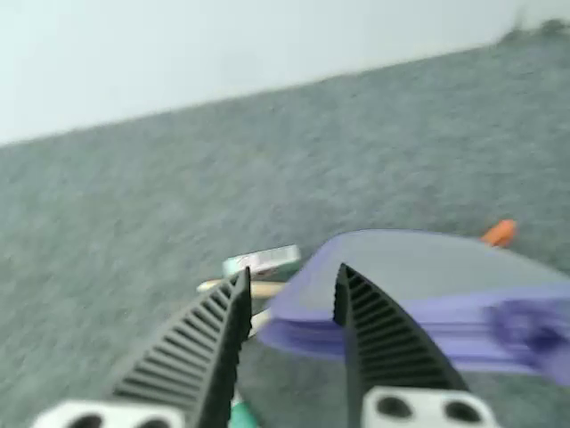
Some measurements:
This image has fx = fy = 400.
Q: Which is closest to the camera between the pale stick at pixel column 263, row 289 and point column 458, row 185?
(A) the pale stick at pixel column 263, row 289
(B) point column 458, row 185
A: A
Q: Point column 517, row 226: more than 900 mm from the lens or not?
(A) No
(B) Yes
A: A
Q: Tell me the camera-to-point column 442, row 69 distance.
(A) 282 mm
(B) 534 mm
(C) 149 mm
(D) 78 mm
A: B
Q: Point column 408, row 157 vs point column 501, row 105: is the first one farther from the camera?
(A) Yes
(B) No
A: B
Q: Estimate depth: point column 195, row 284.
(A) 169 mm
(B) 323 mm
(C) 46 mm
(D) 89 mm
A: B
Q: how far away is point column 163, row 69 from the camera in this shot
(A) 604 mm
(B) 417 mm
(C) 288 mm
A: B
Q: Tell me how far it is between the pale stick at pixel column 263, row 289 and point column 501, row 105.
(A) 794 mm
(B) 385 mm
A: B
